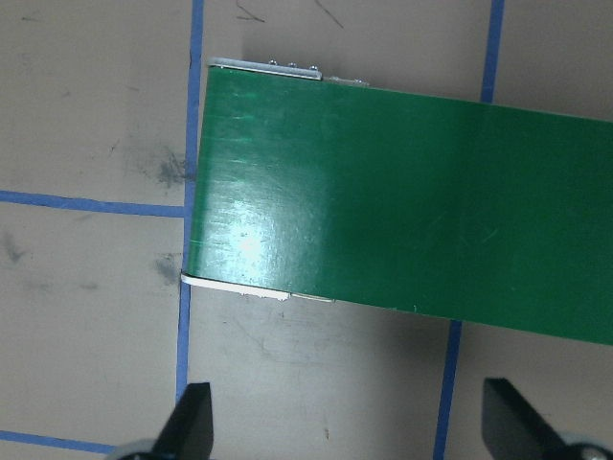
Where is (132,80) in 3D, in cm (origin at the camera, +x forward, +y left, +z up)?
(38.0, 15.3, 12.8)

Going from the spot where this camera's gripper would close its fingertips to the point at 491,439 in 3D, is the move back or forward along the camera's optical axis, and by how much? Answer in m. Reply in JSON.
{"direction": "back", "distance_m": 0.022}

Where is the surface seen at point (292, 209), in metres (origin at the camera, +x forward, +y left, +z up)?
(0.315, 0.013, 0.014)

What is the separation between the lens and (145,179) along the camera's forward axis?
39.0 centimetres

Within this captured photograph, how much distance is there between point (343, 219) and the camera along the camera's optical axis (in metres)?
0.313

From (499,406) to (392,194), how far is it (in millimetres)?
193

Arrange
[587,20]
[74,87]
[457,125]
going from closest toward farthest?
1. [457,125]
2. [587,20]
3. [74,87]

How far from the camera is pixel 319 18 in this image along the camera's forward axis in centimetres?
36.2

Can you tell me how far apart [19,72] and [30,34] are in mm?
33

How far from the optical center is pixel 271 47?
1.206 feet

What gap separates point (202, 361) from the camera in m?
0.408

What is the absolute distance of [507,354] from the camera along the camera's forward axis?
1.267 ft

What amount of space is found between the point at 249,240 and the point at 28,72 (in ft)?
0.849

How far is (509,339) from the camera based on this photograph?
0.385 m

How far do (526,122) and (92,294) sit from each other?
387 millimetres

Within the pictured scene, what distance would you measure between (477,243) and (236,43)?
0.822 feet

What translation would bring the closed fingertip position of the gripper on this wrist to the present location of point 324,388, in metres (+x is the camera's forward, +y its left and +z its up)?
(0.242, 0.000, -0.086)

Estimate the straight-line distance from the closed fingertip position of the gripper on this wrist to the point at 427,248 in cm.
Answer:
17.2

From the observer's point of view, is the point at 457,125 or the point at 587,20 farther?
the point at 587,20

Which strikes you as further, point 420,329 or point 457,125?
point 420,329

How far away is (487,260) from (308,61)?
0.692ft

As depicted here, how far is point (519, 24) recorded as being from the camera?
351 mm

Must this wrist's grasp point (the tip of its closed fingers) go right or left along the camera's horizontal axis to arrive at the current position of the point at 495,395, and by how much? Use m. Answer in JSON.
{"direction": "right", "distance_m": 0.044}

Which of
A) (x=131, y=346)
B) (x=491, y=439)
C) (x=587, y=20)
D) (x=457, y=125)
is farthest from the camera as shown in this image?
(x=131, y=346)

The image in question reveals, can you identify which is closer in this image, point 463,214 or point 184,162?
point 463,214

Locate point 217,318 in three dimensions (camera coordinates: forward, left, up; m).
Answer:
(0.402, 0.084, -0.081)

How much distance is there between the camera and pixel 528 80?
35.6 cm
